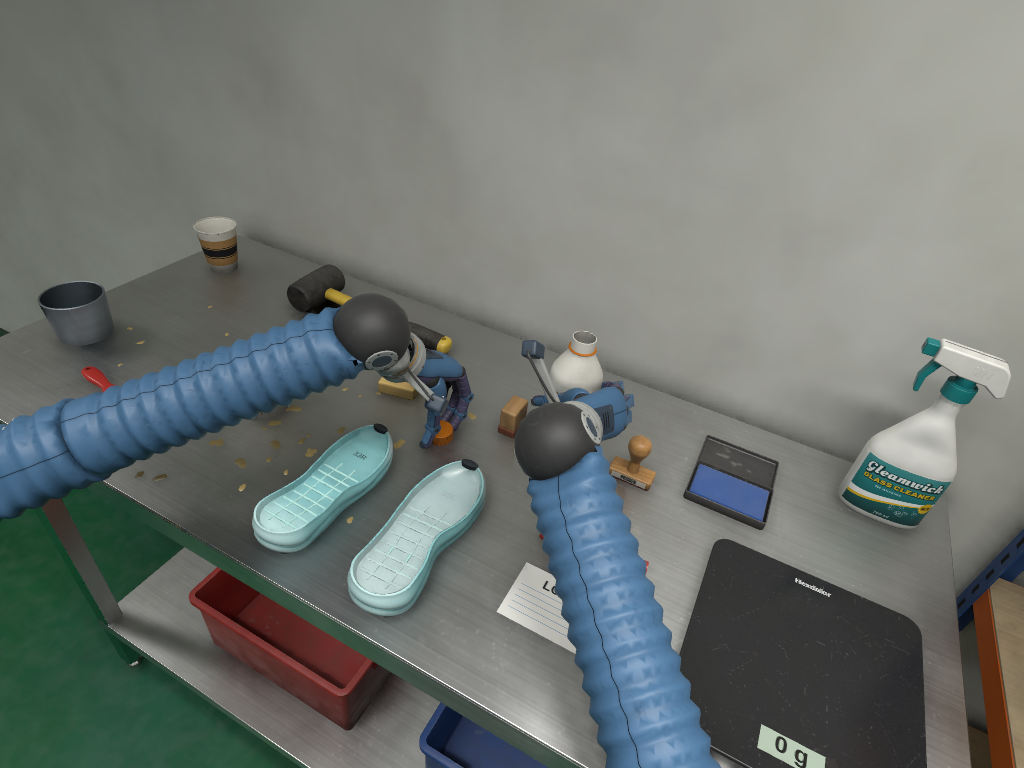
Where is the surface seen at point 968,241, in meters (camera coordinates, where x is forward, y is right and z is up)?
(0.734, 0.550, 0.172)

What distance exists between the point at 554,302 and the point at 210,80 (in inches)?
30.91

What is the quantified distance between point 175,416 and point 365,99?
25.56 inches

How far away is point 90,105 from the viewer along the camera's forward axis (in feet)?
4.448

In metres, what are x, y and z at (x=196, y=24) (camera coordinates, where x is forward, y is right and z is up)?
(1.102, -0.571, 0.651)

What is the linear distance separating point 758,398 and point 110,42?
4.654 feet

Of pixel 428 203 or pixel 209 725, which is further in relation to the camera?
pixel 209 725

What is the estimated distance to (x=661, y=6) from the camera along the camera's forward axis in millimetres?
755

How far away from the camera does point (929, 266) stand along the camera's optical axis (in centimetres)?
76.6

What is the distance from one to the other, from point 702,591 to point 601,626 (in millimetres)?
259

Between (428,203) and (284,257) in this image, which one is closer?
(428,203)

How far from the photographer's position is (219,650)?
1314 mm

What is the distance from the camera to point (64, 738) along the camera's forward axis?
1331mm

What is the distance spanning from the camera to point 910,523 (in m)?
0.824

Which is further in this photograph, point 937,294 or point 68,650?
point 68,650

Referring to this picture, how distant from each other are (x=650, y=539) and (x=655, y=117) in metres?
0.562

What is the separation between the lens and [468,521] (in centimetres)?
75.2

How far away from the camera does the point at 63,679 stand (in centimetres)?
142.5

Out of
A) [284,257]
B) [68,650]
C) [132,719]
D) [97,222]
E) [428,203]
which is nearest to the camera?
[428,203]

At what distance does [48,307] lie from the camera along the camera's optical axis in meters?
0.929

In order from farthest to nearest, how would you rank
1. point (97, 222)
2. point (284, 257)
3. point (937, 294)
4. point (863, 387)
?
point (97, 222) → point (284, 257) → point (863, 387) → point (937, 294)

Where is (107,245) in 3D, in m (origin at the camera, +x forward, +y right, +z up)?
(1.620, -1.076, 0.368)

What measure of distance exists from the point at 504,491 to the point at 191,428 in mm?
386
